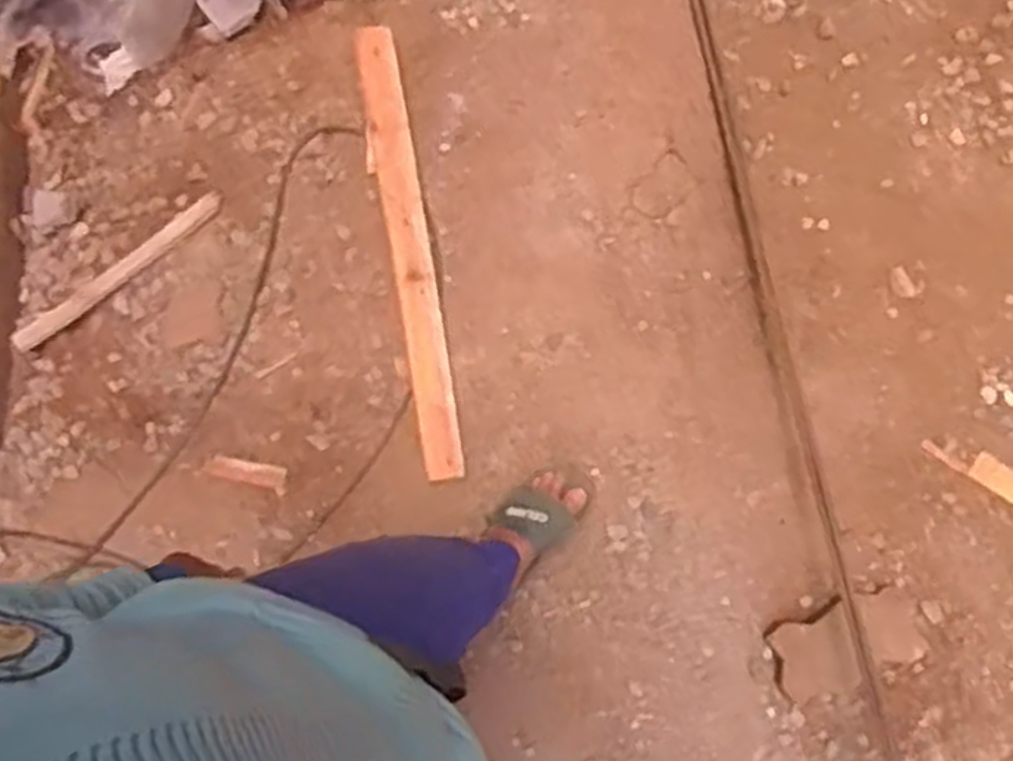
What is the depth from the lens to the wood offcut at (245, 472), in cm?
148.1
